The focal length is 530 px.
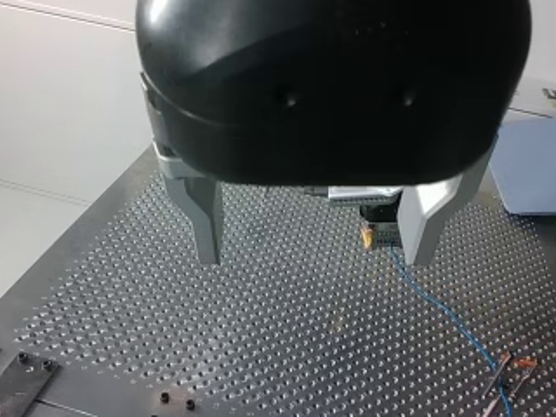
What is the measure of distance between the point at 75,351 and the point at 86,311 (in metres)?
0.065

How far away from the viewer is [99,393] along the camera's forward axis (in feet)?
1.912

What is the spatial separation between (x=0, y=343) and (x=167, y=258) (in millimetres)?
249

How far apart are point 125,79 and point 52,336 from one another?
3.893 feet

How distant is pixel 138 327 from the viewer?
671 mm

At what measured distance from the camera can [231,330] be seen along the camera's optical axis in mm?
688

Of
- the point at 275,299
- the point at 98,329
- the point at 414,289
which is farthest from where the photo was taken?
the point at 414,289

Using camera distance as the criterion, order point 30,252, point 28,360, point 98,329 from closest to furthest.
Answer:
1. point 28,360
2. point 98,329
3. point 30,252

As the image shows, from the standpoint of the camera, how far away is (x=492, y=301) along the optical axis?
0.813 m

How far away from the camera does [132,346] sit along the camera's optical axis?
64.3 cm

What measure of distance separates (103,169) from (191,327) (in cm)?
134.0

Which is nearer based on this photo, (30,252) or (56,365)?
(56,365)

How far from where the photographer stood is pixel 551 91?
155.1cm

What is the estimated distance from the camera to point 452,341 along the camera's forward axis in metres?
0.729

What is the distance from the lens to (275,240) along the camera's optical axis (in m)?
0.865

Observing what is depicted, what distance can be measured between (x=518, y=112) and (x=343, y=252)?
0.873 m

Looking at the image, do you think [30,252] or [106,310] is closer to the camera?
[106,310]

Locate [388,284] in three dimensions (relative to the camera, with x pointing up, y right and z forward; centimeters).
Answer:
(-11.7, 17.0, 81.2)

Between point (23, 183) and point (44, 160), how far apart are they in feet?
0.525

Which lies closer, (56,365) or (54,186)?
(56,365)

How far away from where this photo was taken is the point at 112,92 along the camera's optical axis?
1705 millimetres

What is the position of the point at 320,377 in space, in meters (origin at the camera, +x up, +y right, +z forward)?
(-0.209, 0.052, 0.645)

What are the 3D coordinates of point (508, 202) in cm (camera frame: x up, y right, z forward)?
(1.2, 45.6, 105.2)
